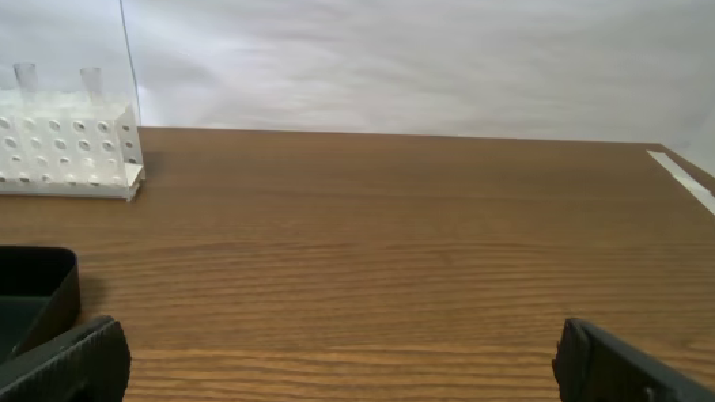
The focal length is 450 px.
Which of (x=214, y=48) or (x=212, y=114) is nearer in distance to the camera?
(x=214, y=48)

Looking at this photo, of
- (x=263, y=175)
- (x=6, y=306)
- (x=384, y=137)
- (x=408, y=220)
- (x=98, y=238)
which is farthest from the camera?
(x=384, y=137)

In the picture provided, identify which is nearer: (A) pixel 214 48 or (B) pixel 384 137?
(A) pixel 214 48

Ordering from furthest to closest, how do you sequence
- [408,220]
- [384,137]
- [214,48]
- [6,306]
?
[384,137] > [214,48] > [408,220] > [6,306]

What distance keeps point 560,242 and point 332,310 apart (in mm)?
251

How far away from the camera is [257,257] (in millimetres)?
387

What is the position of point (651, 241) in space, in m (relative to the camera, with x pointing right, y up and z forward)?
(0.303, -0.042, 0.468)

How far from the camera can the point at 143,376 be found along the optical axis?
0.275 meters

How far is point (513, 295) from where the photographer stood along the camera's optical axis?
377 millimetres

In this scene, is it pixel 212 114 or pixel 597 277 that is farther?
pixel 212 114

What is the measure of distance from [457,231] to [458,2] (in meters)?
0.300

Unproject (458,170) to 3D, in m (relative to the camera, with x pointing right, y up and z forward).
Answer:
(0.127, 0.038, 0.567)

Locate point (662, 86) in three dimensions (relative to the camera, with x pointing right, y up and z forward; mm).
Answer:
(436, 164, 653)

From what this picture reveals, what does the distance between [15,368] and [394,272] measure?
13.01 inches

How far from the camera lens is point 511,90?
2.071ft

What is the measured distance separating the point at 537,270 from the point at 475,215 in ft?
0.313

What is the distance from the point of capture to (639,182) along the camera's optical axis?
0.587 meters

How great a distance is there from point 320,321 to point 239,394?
8.0 cm

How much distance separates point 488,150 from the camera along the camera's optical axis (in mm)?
629

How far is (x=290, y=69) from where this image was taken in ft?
1.910

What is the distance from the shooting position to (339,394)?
27.9 cm

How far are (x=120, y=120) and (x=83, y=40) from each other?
20.1 centimetres

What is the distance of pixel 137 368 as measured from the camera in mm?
279
